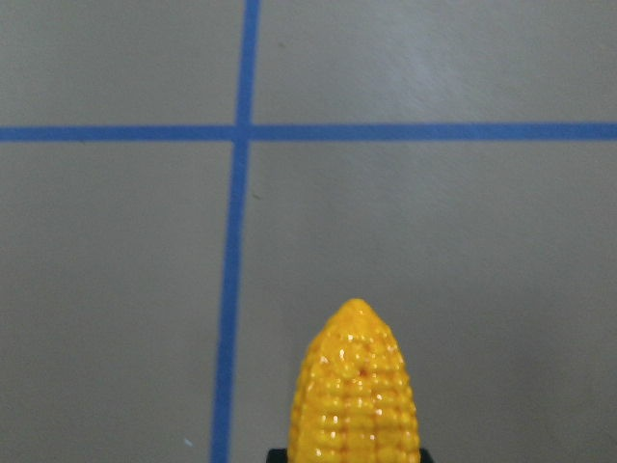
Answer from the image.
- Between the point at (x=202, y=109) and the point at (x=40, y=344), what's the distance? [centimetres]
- 16 cm
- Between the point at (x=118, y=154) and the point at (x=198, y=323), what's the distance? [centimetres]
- 11 cm
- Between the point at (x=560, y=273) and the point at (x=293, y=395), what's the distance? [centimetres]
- 15 cm
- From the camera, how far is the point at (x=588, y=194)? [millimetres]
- 229 mm
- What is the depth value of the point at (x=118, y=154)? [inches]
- 11 in
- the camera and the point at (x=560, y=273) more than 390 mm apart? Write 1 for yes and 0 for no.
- 0
